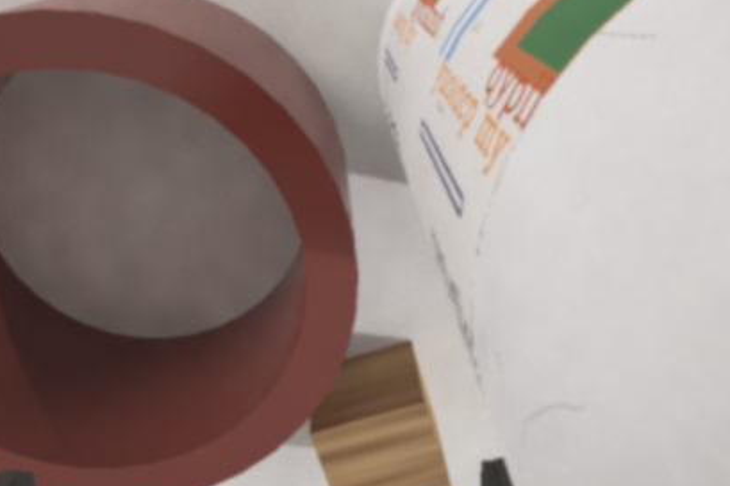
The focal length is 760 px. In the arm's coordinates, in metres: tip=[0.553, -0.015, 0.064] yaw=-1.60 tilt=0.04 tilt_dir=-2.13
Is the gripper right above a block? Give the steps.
Block: pixel (379, 436)
Spot straight below the gripper: (283, 254)
Gap right in the image ≈ 0.021 m
Gap up in the image ≈ -0.033 m
Image right, in the arm's axes = (cos(yaw), sin(yaw)) = (cos(-1.60), sin(-1.60)) = (-0.029, -1.000)
Image up, in the arm's axes = (-sin(yaw), cos(yaw)) = (1.000, -0.029)
Move = gap right × image right + gap up × image up = 0.021 × (-0.029, -1.000) + (-0.033) × (1.000, -0.029) = (-0.034, -0.020) m
Goal = tip + move = (0.553, -0.015) + (-0.034, -0.020) = (0.519, -0.035) m
Length of the move = √((-0.034)² + (-0.020)²) = 0.039 m
Lined up (within 0.02 m)? 0.039 ≥ 0.02, so no
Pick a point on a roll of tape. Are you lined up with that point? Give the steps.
Roll of tape: pixel (70, 372)
Spot straight below the gripper: (283, 254)
Gap right in the image ≈ -0.047 m
Gap up in the image ≈ -0.017 m
Image right, in the arm's axes = (cos(yaw), sin(yaw)) = (cos(-1.60), sin(-1.60)) = (-0.029, -1.000)
Image up, in the arm's axes = (-sin(yaw), cos(yaw)) = (1.000, -0.029)
Move = gap right × image right + gap up × image up = -0.047 × (-0.029, -1.000) + (-0.017) × (1.000, -0.029) = (-0.016, 0.047) m
Goal = tip + move = (0.553, -0.015) + (-0.016, 0.047) = (0.537, 0.032) m
Length of the move = √((-0.016)² + 0.047²) = 0.050 m
Lined up (within 0.02 m)? 0.050 ≥ 0.02, so no
